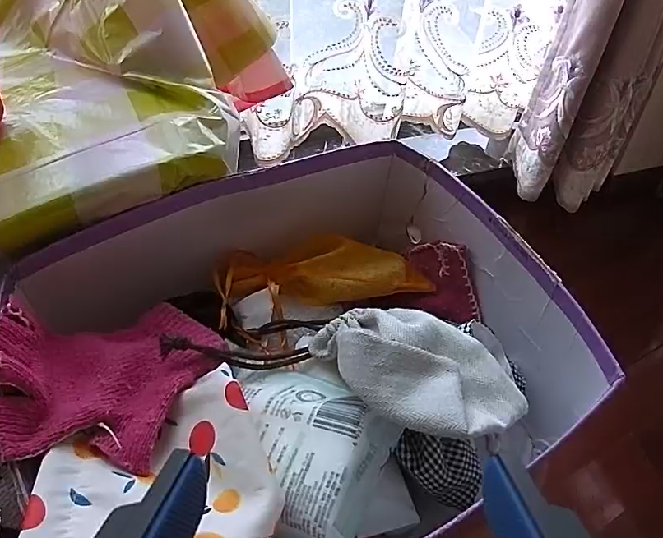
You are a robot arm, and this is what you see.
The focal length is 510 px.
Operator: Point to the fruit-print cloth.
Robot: (224, 470)
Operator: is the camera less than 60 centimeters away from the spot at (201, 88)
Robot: Yep.
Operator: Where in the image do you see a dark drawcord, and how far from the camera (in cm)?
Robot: (264, 364), 29.6 centimeters
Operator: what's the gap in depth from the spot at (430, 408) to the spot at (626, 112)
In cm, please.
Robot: 71.8 centimeters.
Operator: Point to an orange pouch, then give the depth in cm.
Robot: (331, 273), 36.5 centimeters
